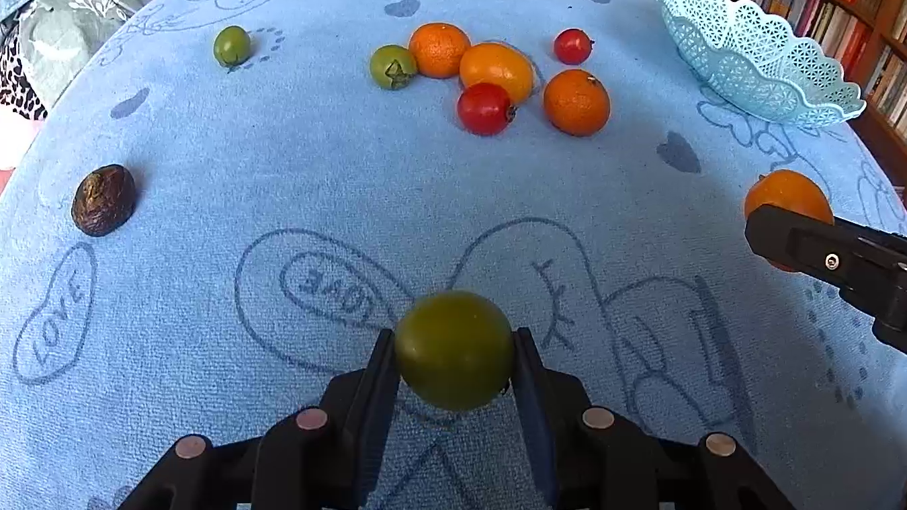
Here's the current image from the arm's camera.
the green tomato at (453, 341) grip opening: 3.2 cm
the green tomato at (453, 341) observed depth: 10.4 cm
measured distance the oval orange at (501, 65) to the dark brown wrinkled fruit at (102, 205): 22.6 cm
